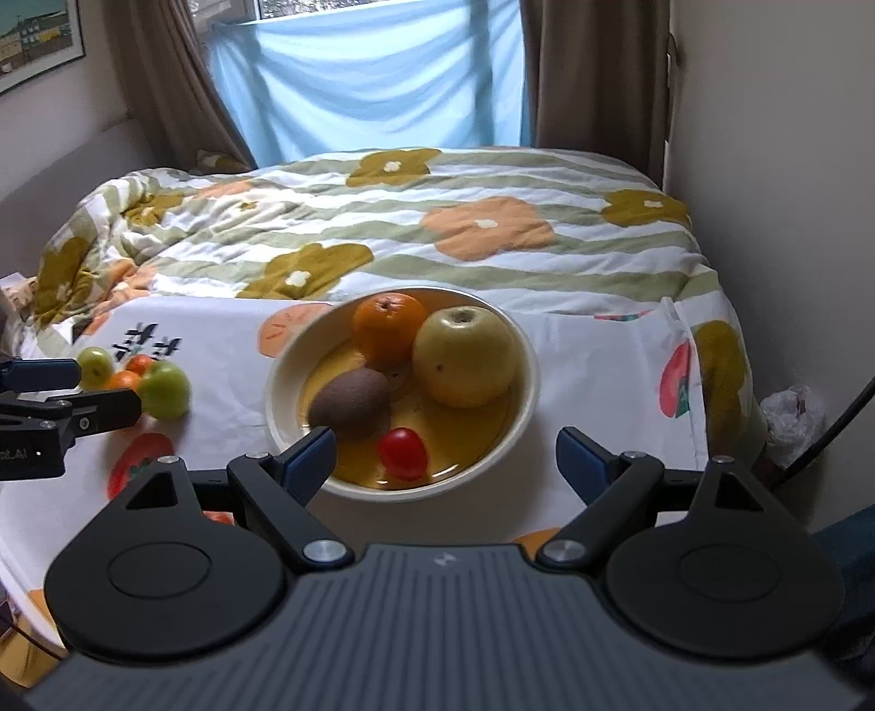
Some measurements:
(1) What's the range from the camera to the small red tomato seen at (x=402, y=453), in cm?
Solution: 24.5 centimeters
(2) the small red tomato seen at (x=402, y=453), width
I need it in cm.
Solution: 2.9 centimeters
